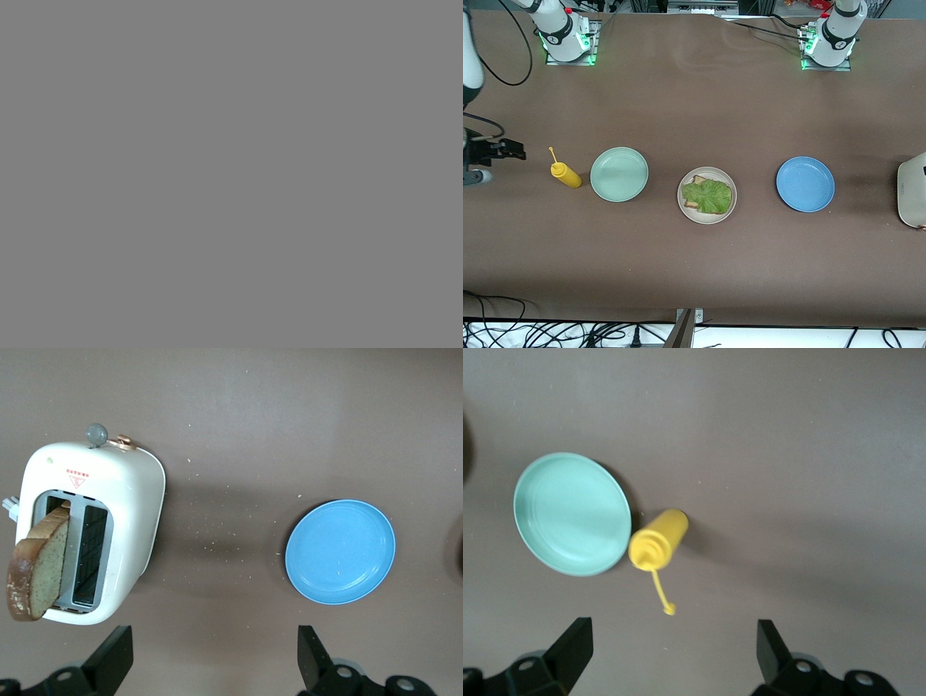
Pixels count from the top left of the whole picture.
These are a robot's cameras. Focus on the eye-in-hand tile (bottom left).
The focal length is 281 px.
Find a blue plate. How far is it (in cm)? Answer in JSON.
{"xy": [340, 552], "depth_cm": 51.3}
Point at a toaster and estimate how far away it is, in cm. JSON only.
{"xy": [90, 539], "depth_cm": 36.1}
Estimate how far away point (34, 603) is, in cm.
28.3
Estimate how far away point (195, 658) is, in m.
0.568
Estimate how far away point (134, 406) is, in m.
0.435
